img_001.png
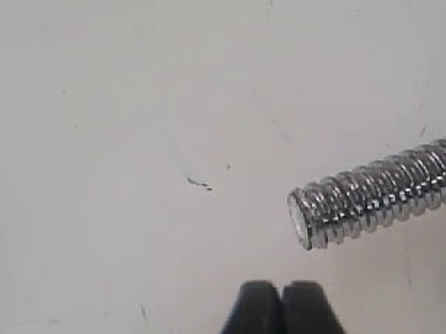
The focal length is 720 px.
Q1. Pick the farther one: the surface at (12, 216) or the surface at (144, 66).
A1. the surface at (144, 66)

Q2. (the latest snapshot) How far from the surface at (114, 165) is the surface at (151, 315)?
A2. 3.4 in

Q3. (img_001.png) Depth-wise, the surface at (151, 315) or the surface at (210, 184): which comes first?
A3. the surface at (151, 315)

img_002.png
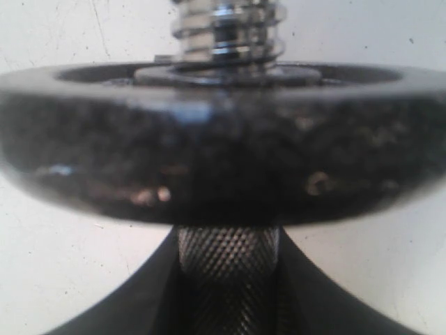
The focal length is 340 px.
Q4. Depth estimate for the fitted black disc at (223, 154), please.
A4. 2.4 in

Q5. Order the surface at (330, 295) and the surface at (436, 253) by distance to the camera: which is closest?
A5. the surface at (330, 295)

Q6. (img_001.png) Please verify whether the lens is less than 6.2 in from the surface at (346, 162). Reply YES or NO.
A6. NO

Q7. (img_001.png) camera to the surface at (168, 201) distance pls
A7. 12.1 in

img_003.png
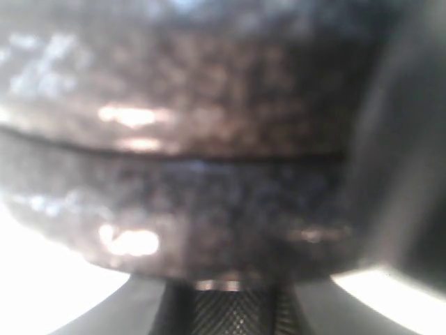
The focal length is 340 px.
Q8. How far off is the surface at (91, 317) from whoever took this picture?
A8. 2.5 in

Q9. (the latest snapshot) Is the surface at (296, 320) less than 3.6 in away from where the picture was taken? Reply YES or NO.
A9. YES

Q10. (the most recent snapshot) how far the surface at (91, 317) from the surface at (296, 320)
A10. 1.5 in

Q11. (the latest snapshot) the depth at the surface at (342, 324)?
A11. 2.4 in

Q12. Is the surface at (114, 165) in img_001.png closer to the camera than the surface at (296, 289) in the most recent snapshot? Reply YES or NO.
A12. NO

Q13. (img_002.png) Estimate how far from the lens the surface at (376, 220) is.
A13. 5.9 in

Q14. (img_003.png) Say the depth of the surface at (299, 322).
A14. 2.5 in

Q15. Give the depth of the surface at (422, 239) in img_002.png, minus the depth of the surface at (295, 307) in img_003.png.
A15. 3.1 in

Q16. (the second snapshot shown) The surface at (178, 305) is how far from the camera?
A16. 3.2 in

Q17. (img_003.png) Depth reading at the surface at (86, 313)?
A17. 2.6 in

